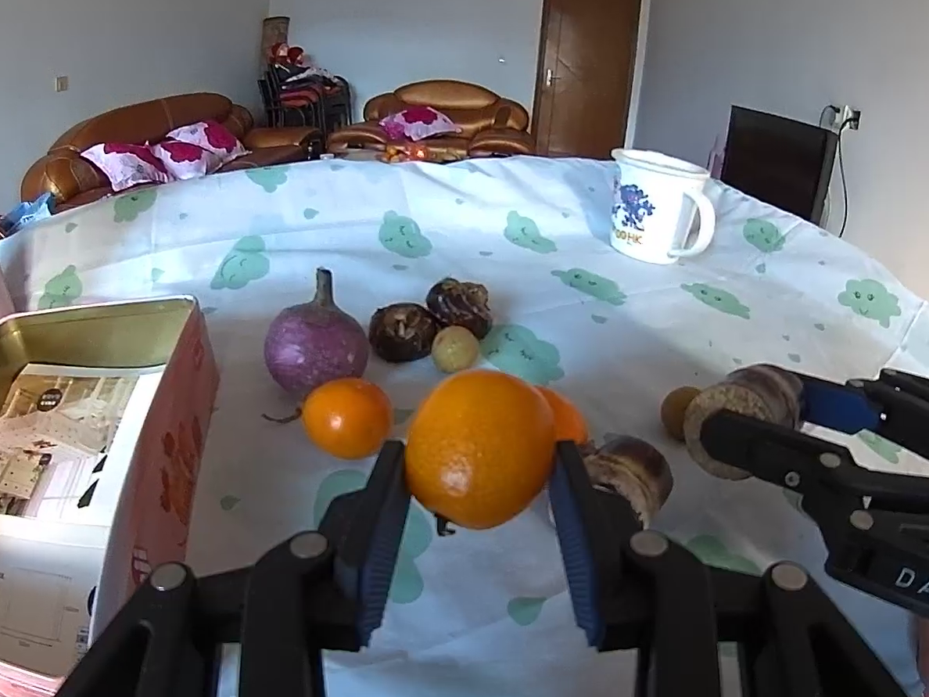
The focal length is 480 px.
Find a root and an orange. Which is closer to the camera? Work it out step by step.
Root: at (315, 347), depth ≈ 20.7 cm
Orange: at (475, 447), depth ≈ 10.1 cm
Compare the depths: 10.1 < 20.7
Answer: orange
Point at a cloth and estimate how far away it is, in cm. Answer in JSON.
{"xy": [651, 299], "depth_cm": 36.0}
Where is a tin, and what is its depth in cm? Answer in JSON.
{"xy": [181, 425], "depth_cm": 16.6}
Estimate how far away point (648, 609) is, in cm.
6.4
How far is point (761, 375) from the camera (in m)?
0.148
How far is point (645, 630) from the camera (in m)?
0.062
